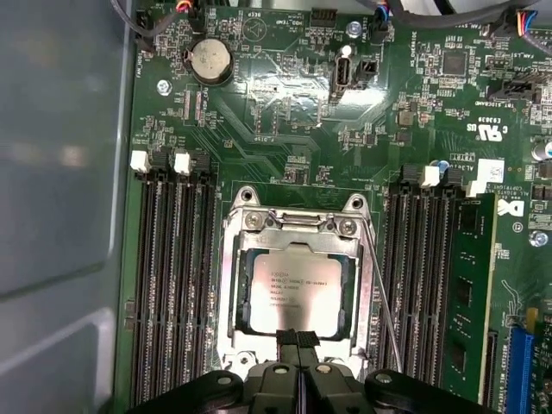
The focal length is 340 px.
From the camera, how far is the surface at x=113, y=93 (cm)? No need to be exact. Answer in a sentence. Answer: From where the picture was taken, the surface at x=113, y=93 is about 16 cm away.
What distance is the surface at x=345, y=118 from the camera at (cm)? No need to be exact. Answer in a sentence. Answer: The surface at x=345, y=118 has a depth from the camera of 17 cm.
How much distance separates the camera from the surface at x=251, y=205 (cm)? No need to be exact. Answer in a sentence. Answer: Measured from the camera, the surface at x=251, y=205 is 17 cm away.
